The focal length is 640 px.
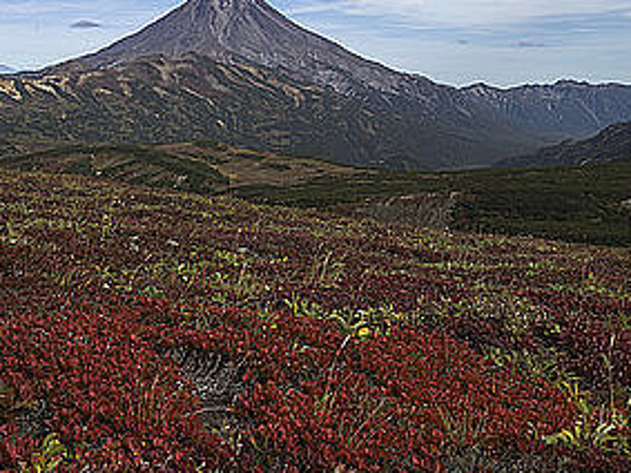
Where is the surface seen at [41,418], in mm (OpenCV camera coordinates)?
(-3223, 2112, 7693)

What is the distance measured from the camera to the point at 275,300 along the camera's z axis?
1365 centimetres

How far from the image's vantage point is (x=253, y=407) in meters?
8.20

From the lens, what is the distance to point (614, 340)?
12283mm

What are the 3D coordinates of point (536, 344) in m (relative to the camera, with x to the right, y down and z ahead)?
(4.15, 2.01, 12.45)

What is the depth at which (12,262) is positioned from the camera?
14.2 meters

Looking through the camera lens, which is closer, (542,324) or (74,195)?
(542,324)

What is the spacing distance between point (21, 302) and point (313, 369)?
17.8 feet

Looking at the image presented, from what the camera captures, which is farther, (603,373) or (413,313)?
(413,313)

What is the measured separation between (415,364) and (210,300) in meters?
4.42

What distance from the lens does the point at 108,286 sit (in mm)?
13307

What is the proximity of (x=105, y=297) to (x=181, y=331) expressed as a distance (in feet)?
9.11

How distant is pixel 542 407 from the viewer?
913 cm

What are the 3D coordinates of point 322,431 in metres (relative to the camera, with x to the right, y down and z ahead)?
(0.07, 2.22, 7.62)

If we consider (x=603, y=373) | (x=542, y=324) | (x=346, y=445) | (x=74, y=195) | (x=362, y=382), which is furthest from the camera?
(x=74, y=195)

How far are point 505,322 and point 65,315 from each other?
28.1ft

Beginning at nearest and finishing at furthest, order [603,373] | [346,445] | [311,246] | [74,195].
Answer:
[346,445], [603,373], [311,246], [74,195]

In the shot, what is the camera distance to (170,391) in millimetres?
8318

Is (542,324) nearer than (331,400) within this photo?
No

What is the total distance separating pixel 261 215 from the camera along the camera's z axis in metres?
33.2

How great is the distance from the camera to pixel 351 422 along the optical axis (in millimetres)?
8081

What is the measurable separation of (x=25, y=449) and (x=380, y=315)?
7.84 m

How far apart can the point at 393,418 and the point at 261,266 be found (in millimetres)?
9422
